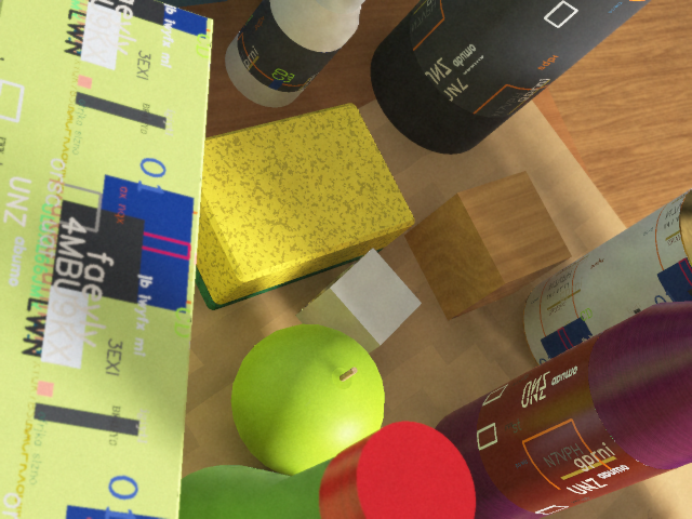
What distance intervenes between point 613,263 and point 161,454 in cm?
32.9

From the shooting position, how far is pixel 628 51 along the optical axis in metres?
2.189

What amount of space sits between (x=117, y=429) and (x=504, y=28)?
338 millimetres

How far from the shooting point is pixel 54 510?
0.802ft

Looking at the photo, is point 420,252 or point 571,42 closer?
point 571,42

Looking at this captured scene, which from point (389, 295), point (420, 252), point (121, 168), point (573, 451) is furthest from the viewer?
point (420, 252)

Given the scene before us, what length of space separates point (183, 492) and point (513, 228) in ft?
0.922

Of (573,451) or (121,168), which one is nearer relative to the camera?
(121,168)

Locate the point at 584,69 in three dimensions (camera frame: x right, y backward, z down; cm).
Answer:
(42.7, -210.3, -34.0)

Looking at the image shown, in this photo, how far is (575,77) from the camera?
6.831 ft

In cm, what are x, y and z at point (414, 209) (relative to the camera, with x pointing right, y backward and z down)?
(3.5, -59.7, -2.6)

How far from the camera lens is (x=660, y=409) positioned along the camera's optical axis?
16.64 inches

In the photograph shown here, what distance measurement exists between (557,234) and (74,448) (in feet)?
1.183

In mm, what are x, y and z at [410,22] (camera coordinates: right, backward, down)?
(32, -592, -120)

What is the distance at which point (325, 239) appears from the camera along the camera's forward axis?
0.516 metres

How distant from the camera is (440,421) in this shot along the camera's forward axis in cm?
55.0

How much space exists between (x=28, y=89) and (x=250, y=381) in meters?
0.208

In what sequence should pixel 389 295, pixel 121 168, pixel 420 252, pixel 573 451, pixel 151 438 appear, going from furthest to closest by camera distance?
pixel 420 252 → pixel 389 295 → pixel 573 451 → pixel 121 168 → pixel 151 438

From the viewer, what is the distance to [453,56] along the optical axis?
56.5 cm

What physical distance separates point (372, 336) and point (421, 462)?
0.256m

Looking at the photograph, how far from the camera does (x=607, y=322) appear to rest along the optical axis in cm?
54.7

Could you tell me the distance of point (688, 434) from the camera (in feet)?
1.389
